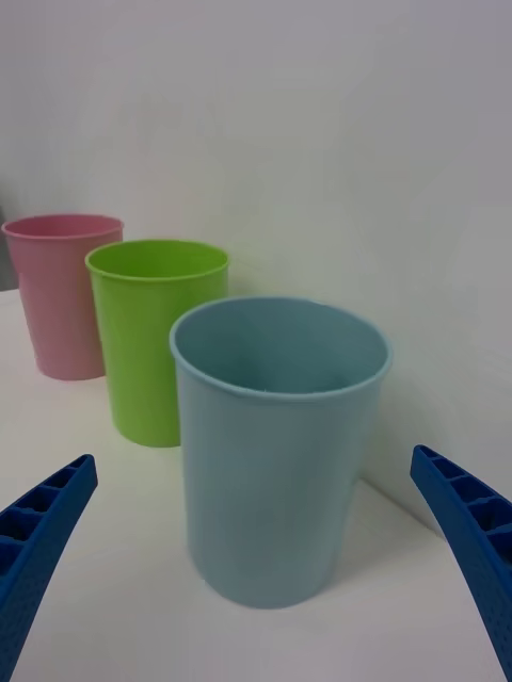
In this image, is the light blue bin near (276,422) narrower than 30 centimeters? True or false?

true

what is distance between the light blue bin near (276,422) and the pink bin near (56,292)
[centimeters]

About 44 centimeters apart.

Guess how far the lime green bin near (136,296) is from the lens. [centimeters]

Depth: 42 centimeters.

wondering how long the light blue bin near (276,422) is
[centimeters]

Somewhere around 27 centimeters.

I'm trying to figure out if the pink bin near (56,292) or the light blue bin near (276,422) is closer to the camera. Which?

That would be the light blue bin.

